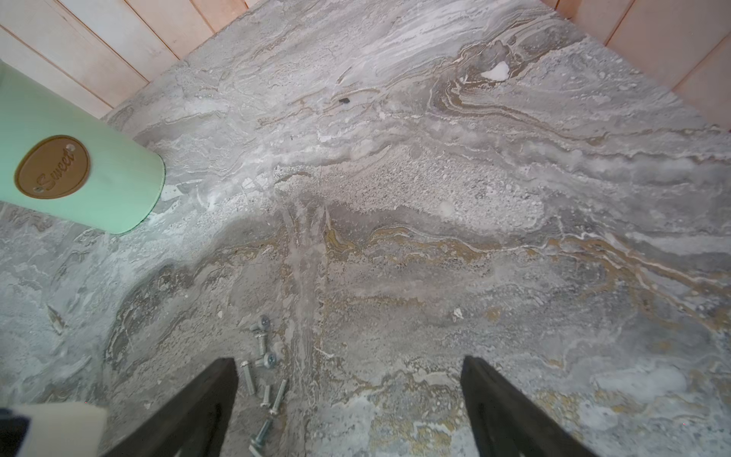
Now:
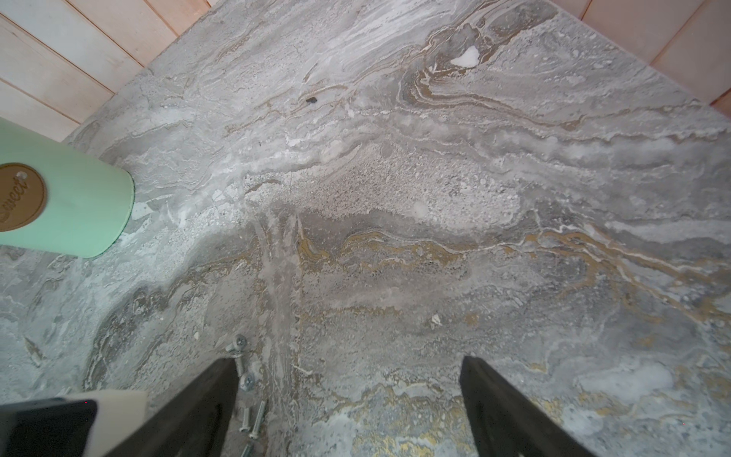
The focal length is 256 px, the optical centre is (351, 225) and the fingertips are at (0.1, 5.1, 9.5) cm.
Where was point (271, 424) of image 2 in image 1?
[291, 403]
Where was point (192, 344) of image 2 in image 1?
[215, 322]
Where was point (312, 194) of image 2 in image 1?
[341, 188]
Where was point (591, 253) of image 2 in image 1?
[611, 260]
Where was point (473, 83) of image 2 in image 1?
[502, 95]
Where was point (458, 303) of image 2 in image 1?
[480, 299]
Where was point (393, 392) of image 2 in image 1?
[413, 379]
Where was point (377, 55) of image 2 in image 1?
[409, 63]
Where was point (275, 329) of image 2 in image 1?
[298, 313]
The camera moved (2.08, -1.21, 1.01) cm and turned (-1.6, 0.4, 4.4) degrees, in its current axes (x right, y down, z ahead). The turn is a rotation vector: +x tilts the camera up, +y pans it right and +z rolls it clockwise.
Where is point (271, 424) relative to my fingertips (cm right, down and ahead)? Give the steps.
Same point in image 1: (291, 403)
Lens distortion: small
With the camera's turn undone = (291, 403) rotated by (1.6, -0.4, -4.4) degrees = (304, 397)
Parallax in x = 304 - 271 = 33 px
Pixels from centre = 304 - 351 = -47 px
Depth = (focal length * move right - pixels from centre * move ahead) / parallax = (256 * 2.08 - (-47) * 1.01) / 33 = (532.48 - (-47.47)) / 33 = 579.95 / 33 = 17.6 cm
Right of the camera ~ -5.5 cm
Down from the camera ~ 12.9 cm
Offset = (right, down, depth) - fingertips = (-5.5, 12.9, 17.6) - (0.1, 5.1, 9.5) = (-5.6, 7.8, 8.1) cm
Between the fingers? no
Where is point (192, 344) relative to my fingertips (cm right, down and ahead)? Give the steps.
Same point in image 1: (215, 322)
Lens distortion: small
With the camera's turn undone = (215, 322) rotated by (1.6, -0.4, -4.4) degrees = (222, 324)
Parallax in x = 222 - 192 = 30 px
Pixels from centre = 222 - 351 = -129 px
Depth = (focal length * move right - pixels from centre * move ahead) / parallax = (256 * 2.08 - (-129) * 1.01) / 30 = (532.48 - (-130.29)) / 30 = 662.77 / 30 = 22.1 cm
Right of the camera ~ -13.7 cm
Down from the camera ~ 9.7 cm
Offset = (right, down, depth) - fingertips = (-13.7, 9.7, 22.1) - (0.1, 5.1, 9.5) = (-13.8, 4.6, 12.6) cm
Between the fingers? no
